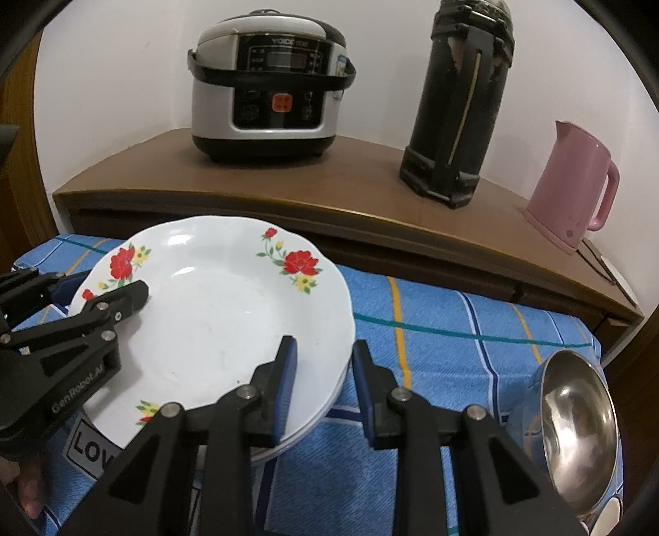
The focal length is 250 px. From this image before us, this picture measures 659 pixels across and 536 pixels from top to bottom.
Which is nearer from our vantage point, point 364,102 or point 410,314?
point 410,314

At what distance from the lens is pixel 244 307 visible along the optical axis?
0.167 metres

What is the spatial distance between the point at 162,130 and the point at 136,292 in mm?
590

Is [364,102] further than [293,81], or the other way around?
[364,102]

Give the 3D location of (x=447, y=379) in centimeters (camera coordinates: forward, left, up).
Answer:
(15.7, -9.1, -7.0)

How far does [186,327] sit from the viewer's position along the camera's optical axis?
0.148 metres

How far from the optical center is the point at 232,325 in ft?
0.515

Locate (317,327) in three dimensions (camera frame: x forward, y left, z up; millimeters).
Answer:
(141, 2, -25)

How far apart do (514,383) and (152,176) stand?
0.444 meters

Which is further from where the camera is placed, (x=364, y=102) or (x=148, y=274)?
(x=364, y=102)

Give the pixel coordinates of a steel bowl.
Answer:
(576, 429)

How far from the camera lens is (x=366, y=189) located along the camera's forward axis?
0.268 meters

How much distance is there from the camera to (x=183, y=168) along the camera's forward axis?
26.4 centimetres

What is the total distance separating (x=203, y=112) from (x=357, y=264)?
0.259m

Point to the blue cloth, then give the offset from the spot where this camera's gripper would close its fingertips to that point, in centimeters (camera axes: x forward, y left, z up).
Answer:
(453, 330), offset (6.4, -11.1, -0.4)

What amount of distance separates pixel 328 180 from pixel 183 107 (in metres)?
0.541

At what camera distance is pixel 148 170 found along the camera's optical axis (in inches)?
10.16

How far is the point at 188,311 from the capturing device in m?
0.156

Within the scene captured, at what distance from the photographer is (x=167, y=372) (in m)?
0.125
